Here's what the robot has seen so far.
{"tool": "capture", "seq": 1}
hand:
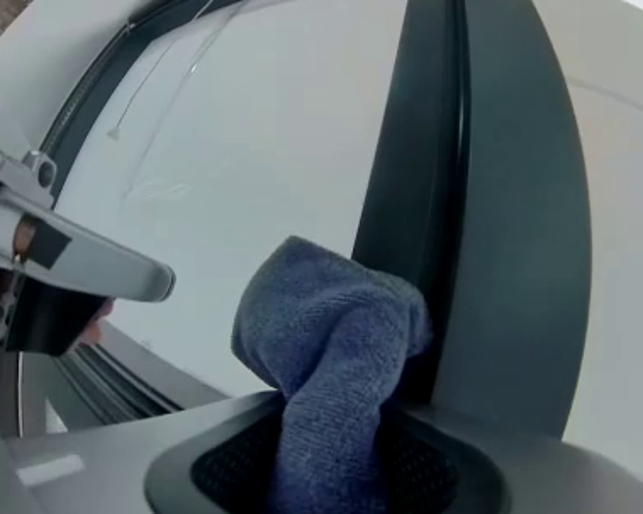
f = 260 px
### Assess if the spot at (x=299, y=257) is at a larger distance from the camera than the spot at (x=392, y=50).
No

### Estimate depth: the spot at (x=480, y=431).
Somewhere near 6.0 cm.

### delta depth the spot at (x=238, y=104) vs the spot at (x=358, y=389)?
The gap is 23.6 cm.

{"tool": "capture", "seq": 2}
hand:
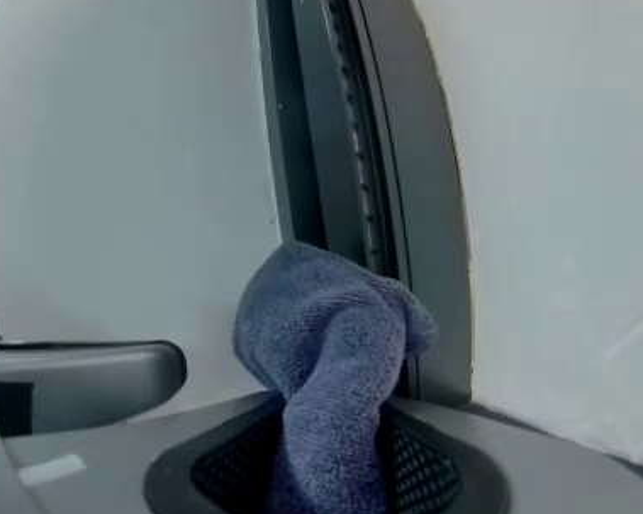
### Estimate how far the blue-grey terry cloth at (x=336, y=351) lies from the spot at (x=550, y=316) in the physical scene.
roughly 12.2 cm

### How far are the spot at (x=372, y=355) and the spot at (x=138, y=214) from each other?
Around 18.5 cm, point to point.

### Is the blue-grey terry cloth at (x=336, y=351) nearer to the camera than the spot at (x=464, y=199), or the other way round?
The blue-grey terry cloth at (x=336, y=351) is closest.

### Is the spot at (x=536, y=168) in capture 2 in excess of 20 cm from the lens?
No

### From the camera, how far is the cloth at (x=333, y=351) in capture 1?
I'd say 8.9 cm.

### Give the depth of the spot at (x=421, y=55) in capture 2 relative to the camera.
Depth: 14.5 cm.

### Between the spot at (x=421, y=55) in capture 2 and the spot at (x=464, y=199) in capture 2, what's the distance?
roughly 10.4 cm

